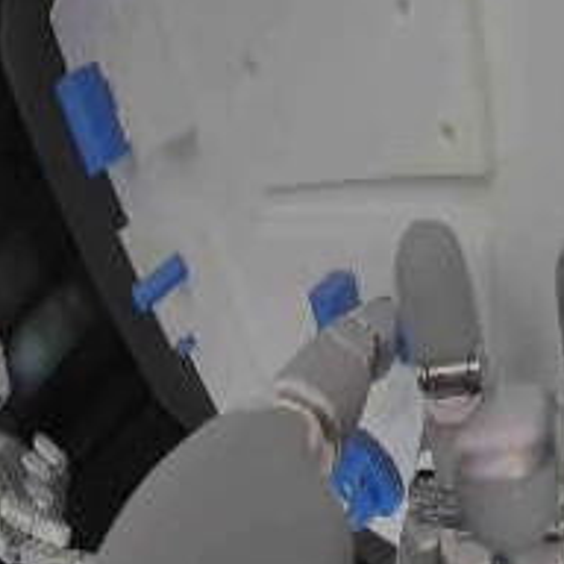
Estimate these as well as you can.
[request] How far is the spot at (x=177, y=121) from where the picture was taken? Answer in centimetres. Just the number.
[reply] 20.7
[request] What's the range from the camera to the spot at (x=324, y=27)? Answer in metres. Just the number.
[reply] 0.128
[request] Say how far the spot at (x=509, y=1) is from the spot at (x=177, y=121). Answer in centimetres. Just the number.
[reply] 16.0
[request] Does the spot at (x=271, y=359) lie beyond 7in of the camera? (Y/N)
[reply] Y
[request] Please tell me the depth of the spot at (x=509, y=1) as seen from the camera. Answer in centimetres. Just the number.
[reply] 8.8
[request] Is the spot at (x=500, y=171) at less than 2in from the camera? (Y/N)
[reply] N
